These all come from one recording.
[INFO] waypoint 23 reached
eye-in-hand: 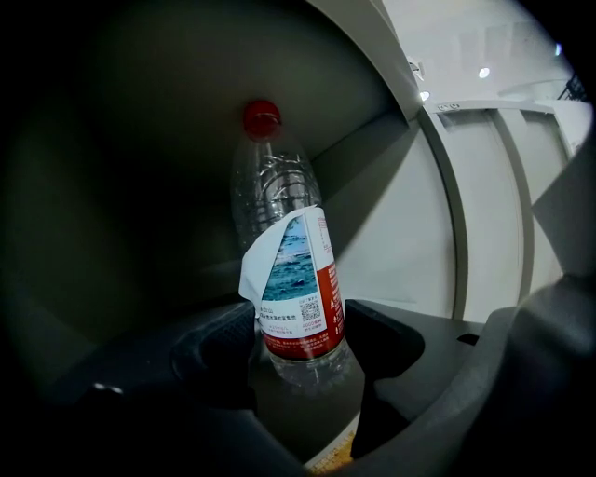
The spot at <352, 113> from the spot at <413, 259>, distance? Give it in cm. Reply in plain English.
Straight line: 17.8 cm.
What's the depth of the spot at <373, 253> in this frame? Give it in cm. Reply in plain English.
Roughly 17.2 cm from the viewpoint.
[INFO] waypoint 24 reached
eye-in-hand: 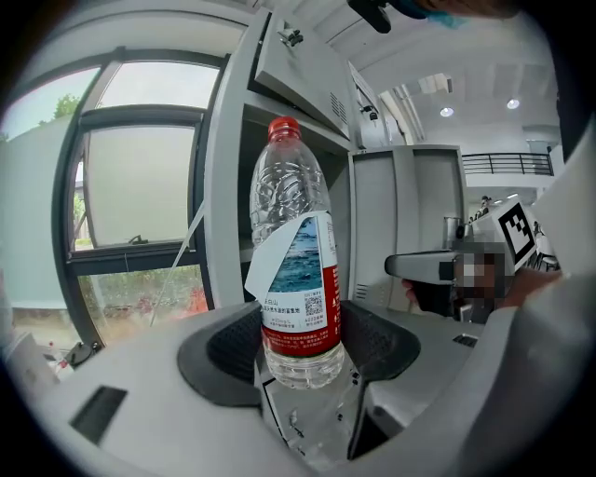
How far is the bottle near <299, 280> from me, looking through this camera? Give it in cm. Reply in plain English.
Approximately 7.3 cm.
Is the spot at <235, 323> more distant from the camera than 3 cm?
yes
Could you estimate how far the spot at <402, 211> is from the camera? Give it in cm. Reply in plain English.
Somewhere near 24.7 cm.
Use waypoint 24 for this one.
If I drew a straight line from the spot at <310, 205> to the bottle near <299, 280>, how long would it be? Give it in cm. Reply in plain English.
4.3 cm or so.
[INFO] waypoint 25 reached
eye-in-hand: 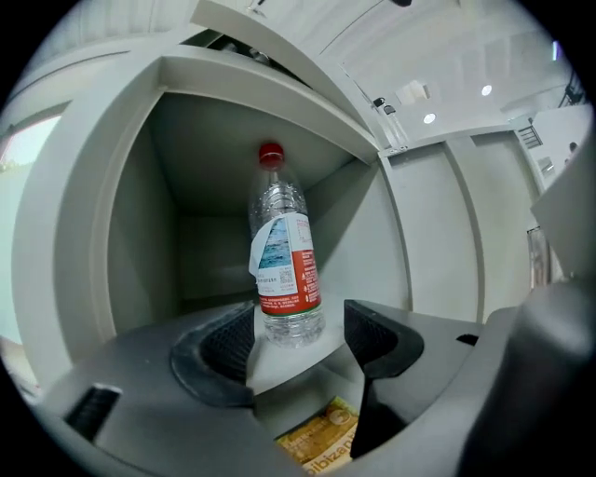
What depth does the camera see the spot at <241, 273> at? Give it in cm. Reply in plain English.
The depth is 39.5 cm.
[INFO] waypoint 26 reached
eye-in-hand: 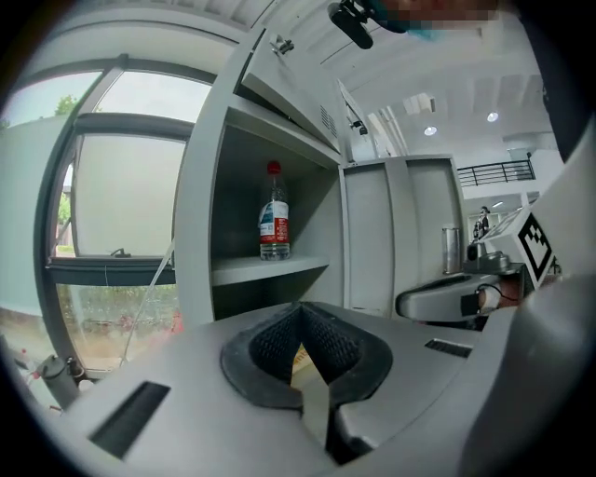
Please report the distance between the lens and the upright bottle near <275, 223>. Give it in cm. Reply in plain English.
It's 27.2 cm away.
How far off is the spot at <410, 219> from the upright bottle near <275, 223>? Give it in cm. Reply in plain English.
26.1 cm or so.
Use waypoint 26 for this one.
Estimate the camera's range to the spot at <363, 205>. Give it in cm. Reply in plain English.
Around 28.1 cm.
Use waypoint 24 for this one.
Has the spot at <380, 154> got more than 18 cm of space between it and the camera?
yes
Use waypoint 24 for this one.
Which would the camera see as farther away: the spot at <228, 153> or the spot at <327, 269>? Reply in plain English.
The spot at <228, 153>.
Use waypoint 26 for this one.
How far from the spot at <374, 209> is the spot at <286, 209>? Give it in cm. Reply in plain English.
~18.6 cm
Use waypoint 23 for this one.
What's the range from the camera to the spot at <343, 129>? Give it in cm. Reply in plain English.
Maybe 14.9 cm.
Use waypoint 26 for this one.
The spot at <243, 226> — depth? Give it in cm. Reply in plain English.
Depth: 52.9 cm.
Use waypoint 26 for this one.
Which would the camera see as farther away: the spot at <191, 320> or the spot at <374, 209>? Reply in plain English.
I think the spot at <374, 209>.
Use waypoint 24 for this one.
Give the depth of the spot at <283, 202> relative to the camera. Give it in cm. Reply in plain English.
8.0 cm.
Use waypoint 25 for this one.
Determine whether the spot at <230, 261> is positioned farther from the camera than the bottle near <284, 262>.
yes
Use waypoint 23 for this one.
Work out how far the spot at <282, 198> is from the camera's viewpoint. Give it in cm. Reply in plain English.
It's about 7.1 cm away.
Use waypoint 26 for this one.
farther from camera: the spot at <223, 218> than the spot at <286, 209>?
yes
